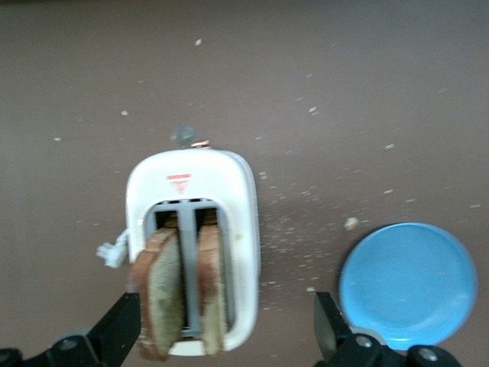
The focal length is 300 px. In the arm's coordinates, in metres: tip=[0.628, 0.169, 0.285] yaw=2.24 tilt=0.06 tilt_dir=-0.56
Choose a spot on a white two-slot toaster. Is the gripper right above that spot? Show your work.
White two-slot toaster: at (191, 180)
Where the gripper would land: (244, 233)
Error right in the image ≈ -0.053 m
Error up in the image ≈ 0.055 m
Image right, in the arm's axes = (cos(yaw), sin(yaw)) = (cos(2.24), sin(2.24)) = (-0.620, 0.784)
Image up, in the arm's axes = (-sin(yaw), cos(yaw)) = (-0.784, -0.620)
Move = error right × image right + error up × image up = -0.053 × (-0.620, 0.784) + 0.055 × (-0.784, -0.620) = (-0.010, -0.076) m
Target = tip + move = (0.628, 0.169) + (-0.010, -0.076) = (0.618, 0.093) m
Length of the move = √((-0.010)² + (-0.076)²) = 0.077 m
Lined up (within 0.02 m)? 0.077 ≥ 0.02, so no
